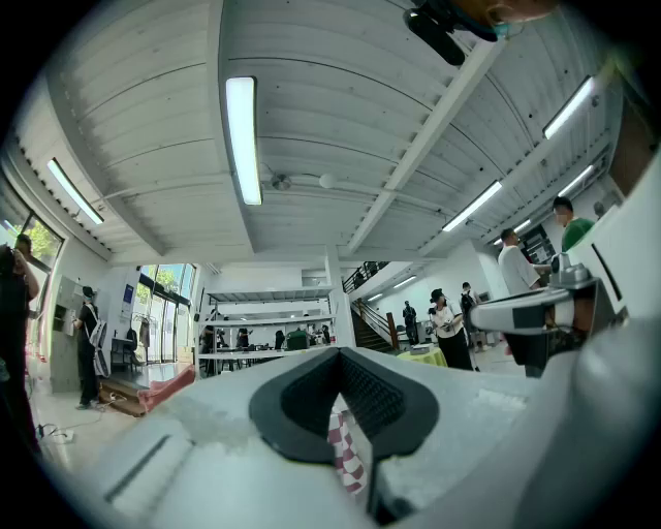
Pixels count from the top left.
depth of pixel (339, 200) ... 2.04 metres
pixel (341, 182) camera distance ... 1.76 metres
depth at pixel (378, 341) ... 4.75 metres
farther item, pixel (410, 226) vs pixel (384, 273) ... pixel (384, 273)
range to pixel (235, 178) ... 1.34 metres
range to pixel (349, 245) ... 3.04 metres
estimated 3D distance, pixel (339, 200) to pixel (341, 182) ... 0.31 metres
